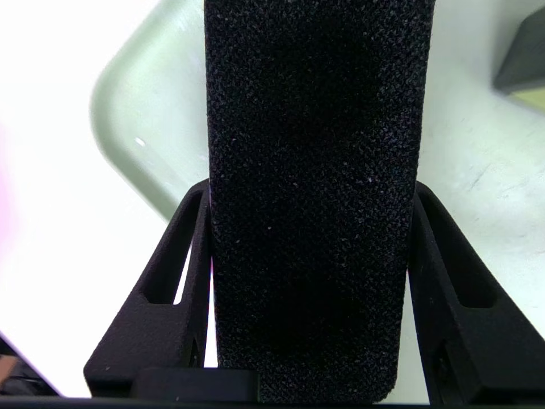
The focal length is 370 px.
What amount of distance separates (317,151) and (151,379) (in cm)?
6.2

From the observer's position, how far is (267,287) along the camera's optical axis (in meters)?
0.101

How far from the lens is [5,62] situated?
193mm

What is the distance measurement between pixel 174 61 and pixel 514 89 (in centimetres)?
15.1

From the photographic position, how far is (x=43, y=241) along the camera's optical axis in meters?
0.210

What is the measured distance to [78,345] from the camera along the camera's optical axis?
221 mm

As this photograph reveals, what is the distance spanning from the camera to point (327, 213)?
96mm

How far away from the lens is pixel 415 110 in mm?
91

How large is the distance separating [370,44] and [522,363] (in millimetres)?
74

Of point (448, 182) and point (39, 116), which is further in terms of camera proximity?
point (39, 116)

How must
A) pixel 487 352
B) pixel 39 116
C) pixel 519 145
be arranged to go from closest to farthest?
pixel 487 352
pixel 519 145
pixel 39 116

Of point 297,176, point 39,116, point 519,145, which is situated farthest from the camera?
point 39,116

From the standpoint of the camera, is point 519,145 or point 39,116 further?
point 39,116

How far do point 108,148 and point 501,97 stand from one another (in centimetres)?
18.9

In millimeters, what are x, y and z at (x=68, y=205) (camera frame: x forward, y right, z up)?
(204, -113, -1)

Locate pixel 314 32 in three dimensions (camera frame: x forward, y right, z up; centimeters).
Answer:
(8.7, 1.0, 4.1)

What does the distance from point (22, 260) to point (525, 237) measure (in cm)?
27.1

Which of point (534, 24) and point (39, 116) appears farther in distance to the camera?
point (39, 116)

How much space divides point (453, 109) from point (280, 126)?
0.112 m

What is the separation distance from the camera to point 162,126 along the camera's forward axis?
0.186 metres

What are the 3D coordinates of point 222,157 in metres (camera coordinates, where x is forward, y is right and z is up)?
(0.095, -0.013, 0.012)

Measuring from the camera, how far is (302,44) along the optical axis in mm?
88

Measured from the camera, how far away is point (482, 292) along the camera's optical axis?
0.286 ft
